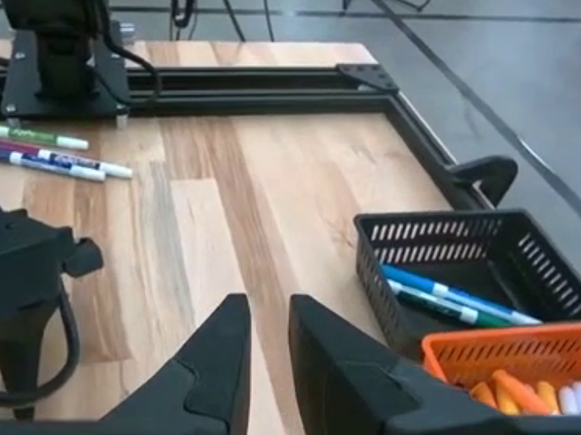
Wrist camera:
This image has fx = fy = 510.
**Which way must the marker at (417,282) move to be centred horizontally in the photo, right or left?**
left

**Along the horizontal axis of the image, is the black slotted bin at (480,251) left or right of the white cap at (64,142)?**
right

